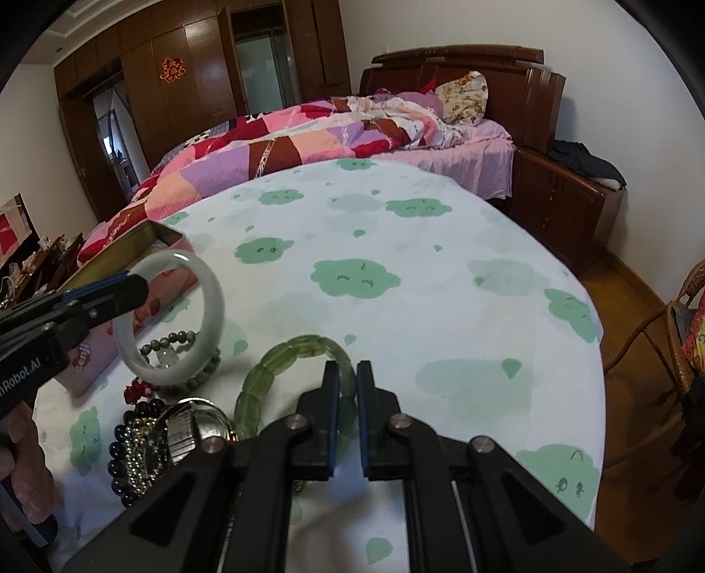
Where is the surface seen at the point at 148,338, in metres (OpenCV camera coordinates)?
(-0.174, 0.034, 0.193)

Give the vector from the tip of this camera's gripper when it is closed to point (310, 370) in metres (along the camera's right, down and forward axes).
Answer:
(-0.021, 0.004, 0.027)

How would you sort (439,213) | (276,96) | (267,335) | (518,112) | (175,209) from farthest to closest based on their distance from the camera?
(276,96) → (518,112) → (175,209) → (439,213) → (267,335)

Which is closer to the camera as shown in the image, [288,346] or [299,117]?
[288,346]

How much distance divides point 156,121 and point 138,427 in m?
3.415

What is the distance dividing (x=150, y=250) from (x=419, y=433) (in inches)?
15.13

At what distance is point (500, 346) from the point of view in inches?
5.50

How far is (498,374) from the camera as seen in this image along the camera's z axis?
0.418 feet

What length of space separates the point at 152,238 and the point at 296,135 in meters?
0.783

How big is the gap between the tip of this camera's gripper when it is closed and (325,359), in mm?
33

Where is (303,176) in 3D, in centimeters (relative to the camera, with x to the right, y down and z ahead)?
(-6.1, -18.7, 37.4)

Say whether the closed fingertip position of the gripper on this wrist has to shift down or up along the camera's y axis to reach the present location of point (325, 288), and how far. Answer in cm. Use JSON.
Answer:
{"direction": "up", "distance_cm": 4.6}

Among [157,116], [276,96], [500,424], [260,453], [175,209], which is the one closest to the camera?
[260,453]

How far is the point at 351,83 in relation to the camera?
2.591 meters

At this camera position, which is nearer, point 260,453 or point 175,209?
point 260,453

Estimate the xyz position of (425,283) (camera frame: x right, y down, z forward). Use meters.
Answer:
(0.059, -0.013, 0.190)

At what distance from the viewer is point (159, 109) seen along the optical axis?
74.18 inches

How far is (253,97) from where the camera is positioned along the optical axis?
111.07 inches

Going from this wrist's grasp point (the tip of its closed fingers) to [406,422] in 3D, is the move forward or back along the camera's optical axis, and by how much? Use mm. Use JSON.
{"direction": "back", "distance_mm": 53}

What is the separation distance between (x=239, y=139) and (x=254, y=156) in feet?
0.884

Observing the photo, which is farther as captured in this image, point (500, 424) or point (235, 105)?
point (235, 105)

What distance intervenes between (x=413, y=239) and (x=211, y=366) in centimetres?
19.1

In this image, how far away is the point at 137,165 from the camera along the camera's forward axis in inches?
122.18

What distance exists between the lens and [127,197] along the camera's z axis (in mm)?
2784

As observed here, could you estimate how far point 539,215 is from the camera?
1.001 meters

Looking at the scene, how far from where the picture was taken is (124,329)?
0.372 ft

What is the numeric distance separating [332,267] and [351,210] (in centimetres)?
9.7
